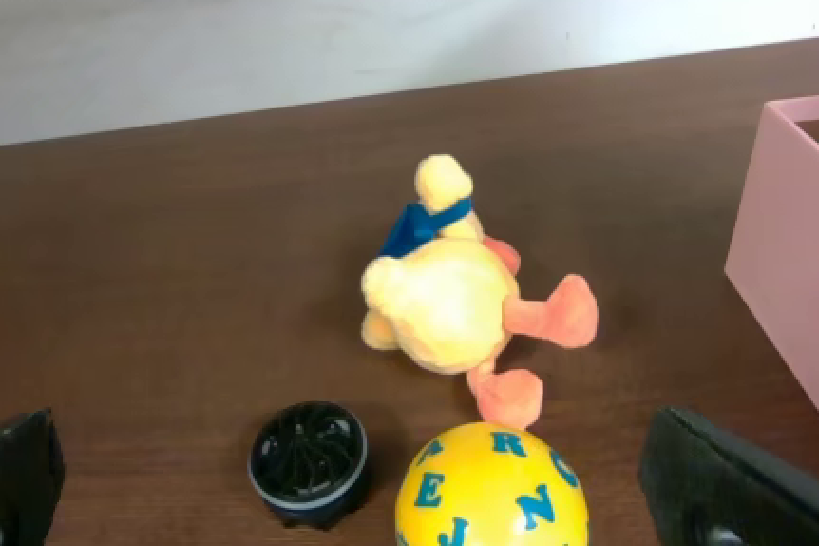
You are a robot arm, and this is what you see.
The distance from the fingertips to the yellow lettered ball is 13 cm.
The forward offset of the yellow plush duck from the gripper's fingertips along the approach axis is 17 cm.
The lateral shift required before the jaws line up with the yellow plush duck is 4 cm to the right.
